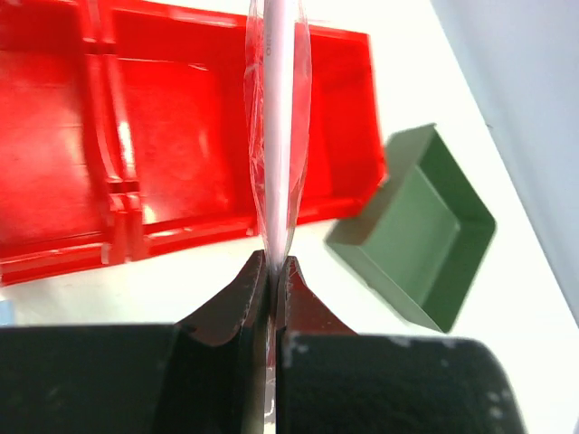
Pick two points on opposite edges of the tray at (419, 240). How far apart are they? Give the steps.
Physical span ~ 19.3 cm
Edges: (381, 295), (461, 171)
Apparent span = sqrt((461 - 381)**2 + (295 - 171)**2) = 148 px
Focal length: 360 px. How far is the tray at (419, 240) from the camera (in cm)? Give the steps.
Distance from the camera = focal length * physical span / apparent span = 360 * 19.3 / 148 = 46.9 cm
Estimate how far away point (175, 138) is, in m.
0.32
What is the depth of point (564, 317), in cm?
75.1
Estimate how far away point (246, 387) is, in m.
0.06
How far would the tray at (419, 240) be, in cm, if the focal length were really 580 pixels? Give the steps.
Distance from the camera = focal length * physical span / apparent span = 580 * 19.3 / 148 = 75.6 cm
